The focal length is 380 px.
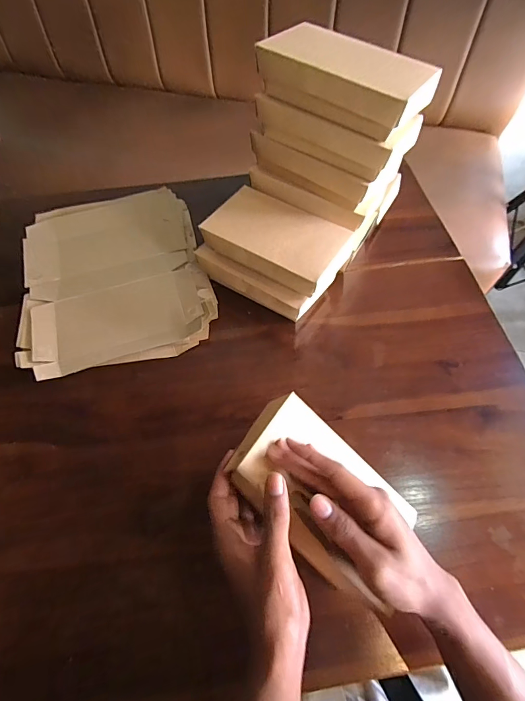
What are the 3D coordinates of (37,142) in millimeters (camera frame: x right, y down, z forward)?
(-771, -713, 1302)

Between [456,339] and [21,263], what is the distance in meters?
0.687

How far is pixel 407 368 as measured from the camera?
532 millimetres

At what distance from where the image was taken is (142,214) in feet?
2.193

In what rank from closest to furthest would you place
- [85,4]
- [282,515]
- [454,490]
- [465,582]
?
[282,515] → [465,582] → [454,490] → [85,4]

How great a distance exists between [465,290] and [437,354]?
14.0cm

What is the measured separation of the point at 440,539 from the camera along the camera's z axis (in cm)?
42.5

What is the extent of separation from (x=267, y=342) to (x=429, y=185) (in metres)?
0.972

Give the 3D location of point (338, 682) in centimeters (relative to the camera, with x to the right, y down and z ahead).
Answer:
(8.2, 35.5, 40.6)

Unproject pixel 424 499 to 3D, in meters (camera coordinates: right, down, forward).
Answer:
(0.189, 0.173, 0.442)

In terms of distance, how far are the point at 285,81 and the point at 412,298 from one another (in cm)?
34.9

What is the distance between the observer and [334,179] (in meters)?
0.503

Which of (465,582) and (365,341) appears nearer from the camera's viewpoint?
(465,582)

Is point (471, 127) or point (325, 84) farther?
point (471, 127)

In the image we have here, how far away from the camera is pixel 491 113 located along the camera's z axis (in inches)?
49.68

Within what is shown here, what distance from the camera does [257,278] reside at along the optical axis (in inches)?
20.51

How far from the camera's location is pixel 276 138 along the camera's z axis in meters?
0.503

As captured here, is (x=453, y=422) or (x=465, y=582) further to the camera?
(x=453, y=422)

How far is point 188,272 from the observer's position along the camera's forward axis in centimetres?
59.9

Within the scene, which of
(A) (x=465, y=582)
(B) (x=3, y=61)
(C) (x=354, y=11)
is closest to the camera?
(A) (x=465, y=582)

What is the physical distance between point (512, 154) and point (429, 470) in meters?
1.611

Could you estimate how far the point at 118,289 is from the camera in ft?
1.943

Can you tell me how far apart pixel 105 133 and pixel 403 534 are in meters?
1.516
